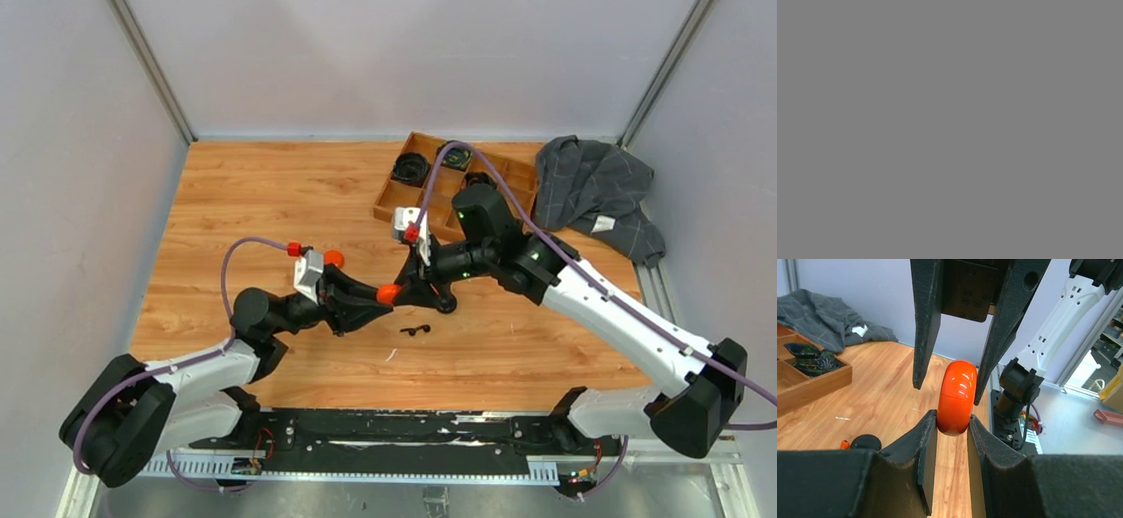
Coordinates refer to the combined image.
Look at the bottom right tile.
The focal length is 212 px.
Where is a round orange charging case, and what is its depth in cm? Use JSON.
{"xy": [958, 397], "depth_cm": 11.5}
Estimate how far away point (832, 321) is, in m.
0.594
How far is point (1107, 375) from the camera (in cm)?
339.4
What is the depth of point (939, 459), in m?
0.388
